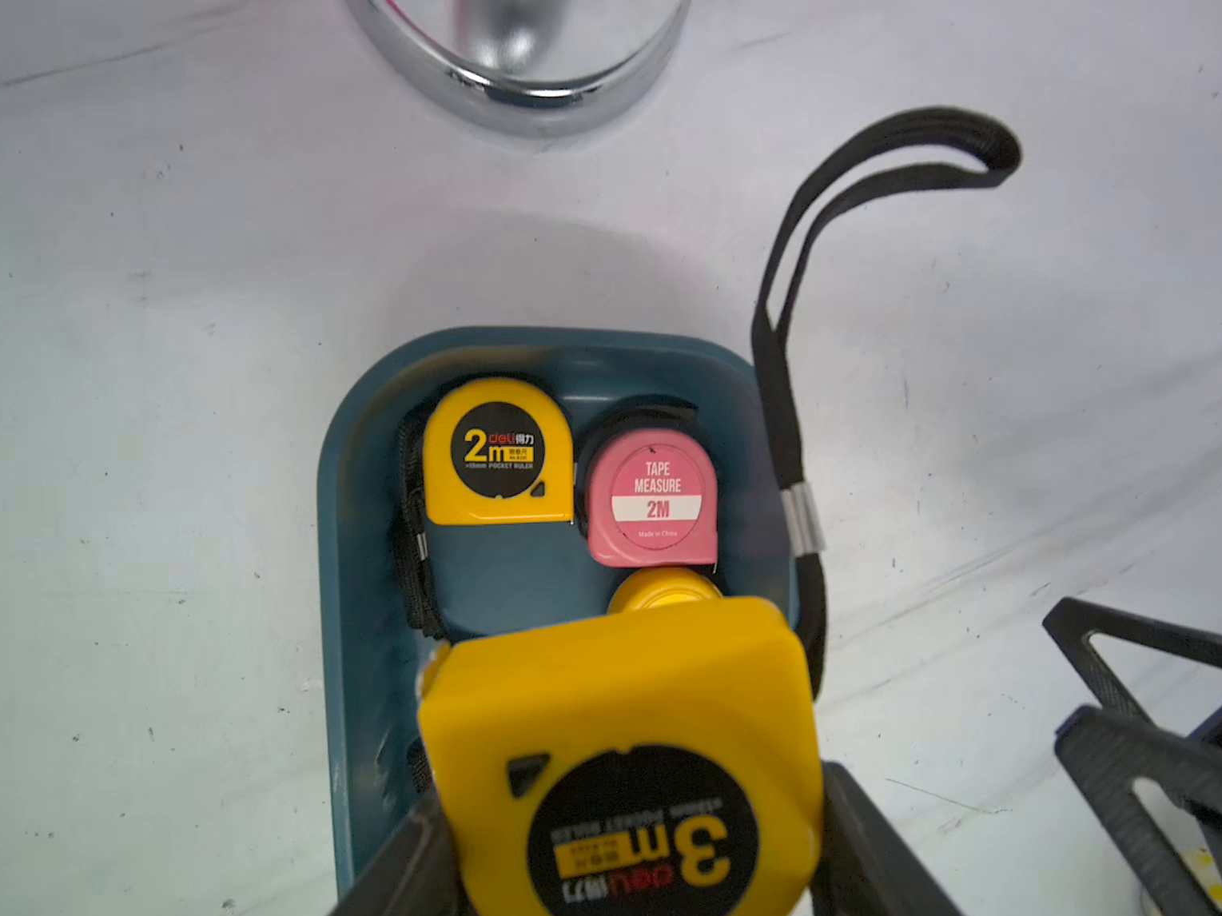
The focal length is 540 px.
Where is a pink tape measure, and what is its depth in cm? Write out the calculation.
Position in the image: (648, 504)
Edges: (646, 400), (646, 566)
Apparent size = 566 - 400 = 166 px
True size ≈ 6.8 cm
Distance from the camera = focal length · true size / apparent size = 540 · 6.8 / 166 = 22.1 cm
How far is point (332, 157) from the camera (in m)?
0.207
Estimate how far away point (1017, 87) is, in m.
0.285
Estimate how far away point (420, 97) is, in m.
0.212
